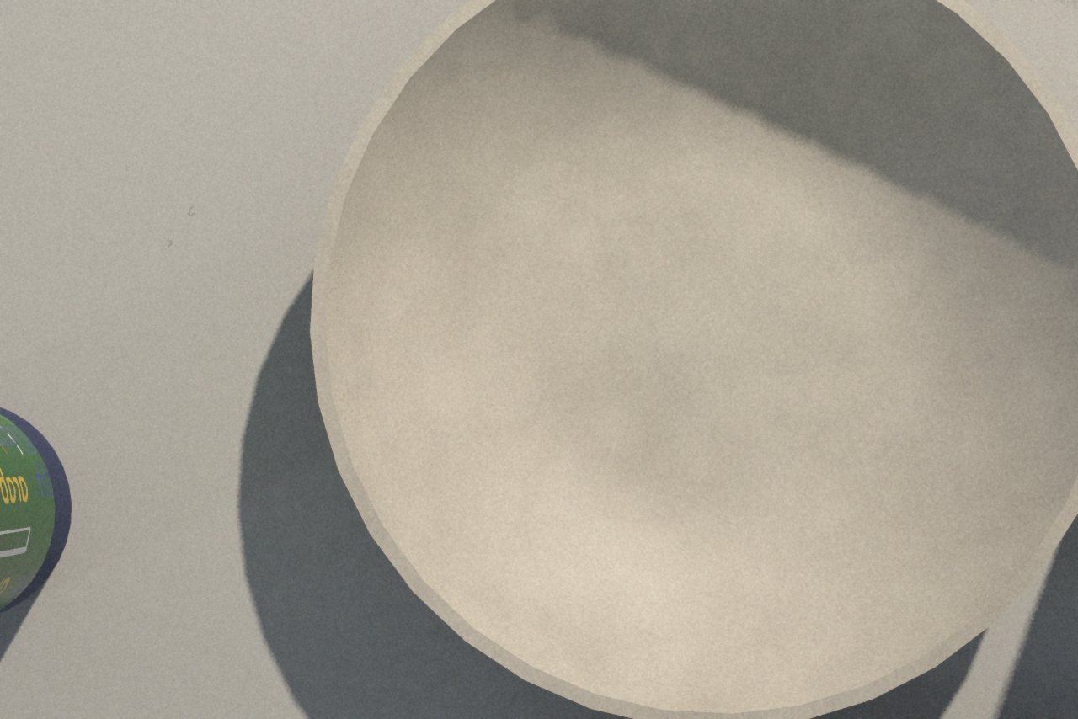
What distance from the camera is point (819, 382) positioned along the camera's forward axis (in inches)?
16.52

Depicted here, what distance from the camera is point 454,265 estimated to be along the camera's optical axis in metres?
0.414

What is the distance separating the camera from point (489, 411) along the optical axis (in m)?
0.416

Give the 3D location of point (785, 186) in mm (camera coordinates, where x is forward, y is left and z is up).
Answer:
(422, -53, 37)

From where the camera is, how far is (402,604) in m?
0.422

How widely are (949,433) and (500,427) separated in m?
0.094

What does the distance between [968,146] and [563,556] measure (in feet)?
0.391

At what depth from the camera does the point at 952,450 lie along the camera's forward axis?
410 millimetres

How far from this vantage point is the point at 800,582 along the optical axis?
0.409m

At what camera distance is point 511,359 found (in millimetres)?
420

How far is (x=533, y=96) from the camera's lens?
0.411 meters

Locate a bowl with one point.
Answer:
(707, 342)

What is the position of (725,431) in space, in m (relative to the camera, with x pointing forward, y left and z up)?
(0.419, -0.040, -0.015)

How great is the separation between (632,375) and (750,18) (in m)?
0.079

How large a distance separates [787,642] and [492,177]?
114mm
